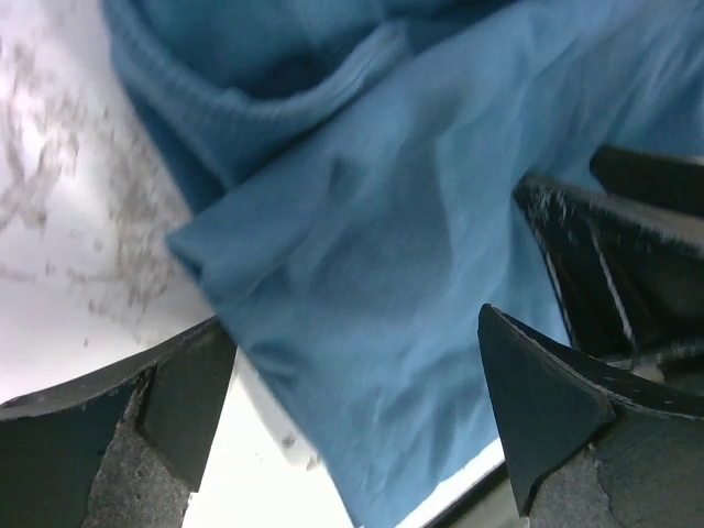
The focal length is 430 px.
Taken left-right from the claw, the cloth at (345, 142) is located 0.2 cm to the left.
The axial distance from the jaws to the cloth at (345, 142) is 2.5 cm.
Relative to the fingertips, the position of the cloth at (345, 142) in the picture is higher.
